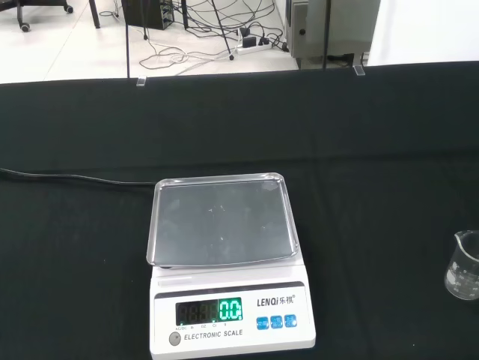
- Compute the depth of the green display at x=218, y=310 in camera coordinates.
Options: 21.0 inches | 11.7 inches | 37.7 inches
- 21.0 inches
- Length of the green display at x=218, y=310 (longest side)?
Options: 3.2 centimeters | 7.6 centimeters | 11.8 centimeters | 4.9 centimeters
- 7.6 centimeters
